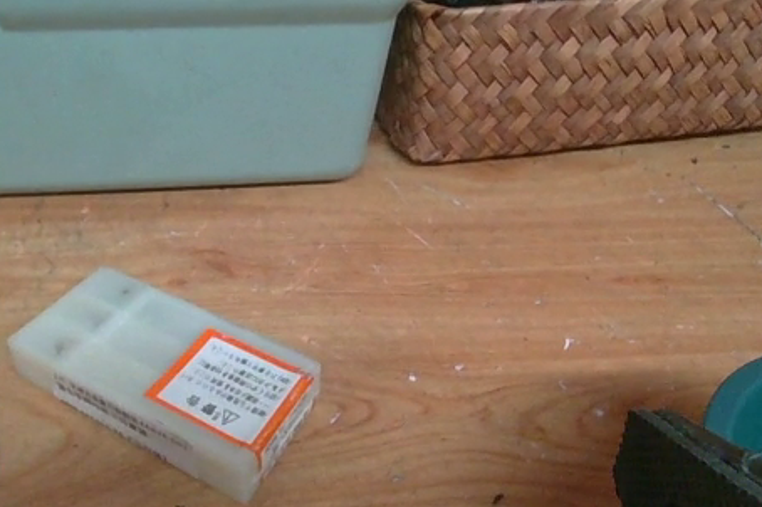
**Question:** For a student exercise: find the displacement, in the gripper frame, from the fingertips to the grey bin at (69, 54). Give it in centimetres.
**Answer:** left by 9.6, up by 1.5, forward by 19.3

**Question:** From the jaws, how far left or right is the wicker basket at (606, 71) (centimetres)?
**Answer:** right by 15.1

**Question:** Give the along-axis distance from the fingertip plane to the wicker basket at (606, 71). Give it in centimetres. Number only.
**Answer:** 25.5

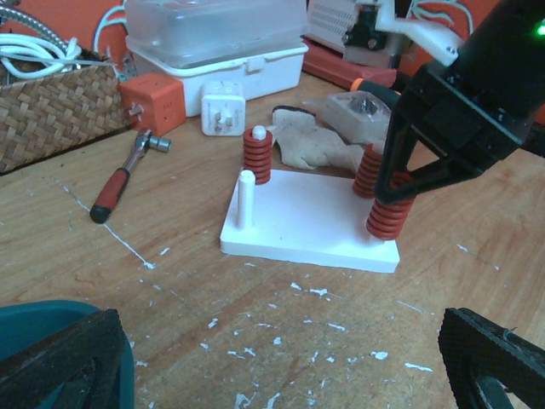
**Question:** For a student exercise: find the displacement, in the gripper frame, from the fingertips to the orange cube at (154, 102). Give it in centimetres.
**Answer:** left by 15.6, up by 1.4, forward by 34.8

**Question:** From the jaws, how far left or right is the white plug adapter at (223, 110) (centimetres)?
**Answer:** left by 7.6

**Question:** Give the along-axis distance from the fingertip plane to the red-handled hammer at (120, 179). Give it in centimetres. Number only.
**Answer:** 24.3

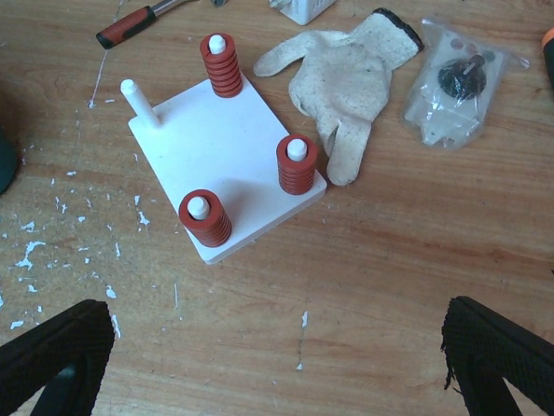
**Question:** For a student exercise: find the displacement, in the gripper frame, from the fingertips to the worn glove at (352, 72). Give it in centimetres.
**Answer:** right by 6.8, up by 1.8, forward by 28.9

**Question:** From the jaws, how far left or right is the ratchet at (157, 7) (centimetres)?
**Answer:** left by 13.7

**Question:** Give the along-axis distance from the fingertip plane to the white board at (216, 146). Give it in centimetres. Number only.
**Answer:** 23.6

